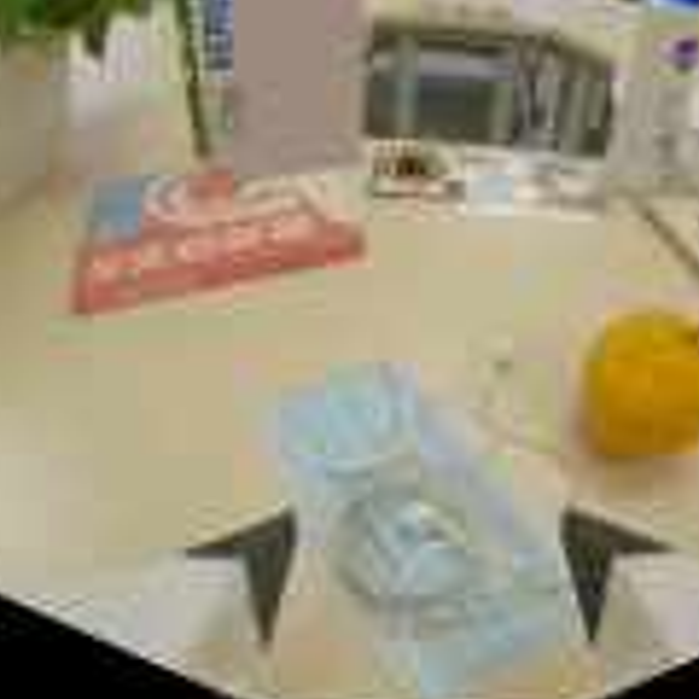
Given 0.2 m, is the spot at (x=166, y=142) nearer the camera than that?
no
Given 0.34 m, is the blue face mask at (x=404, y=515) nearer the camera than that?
yes
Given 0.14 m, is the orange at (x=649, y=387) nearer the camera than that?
no
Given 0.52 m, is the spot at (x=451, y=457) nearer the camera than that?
yes
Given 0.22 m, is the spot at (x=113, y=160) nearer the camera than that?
no
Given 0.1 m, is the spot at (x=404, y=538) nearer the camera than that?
no
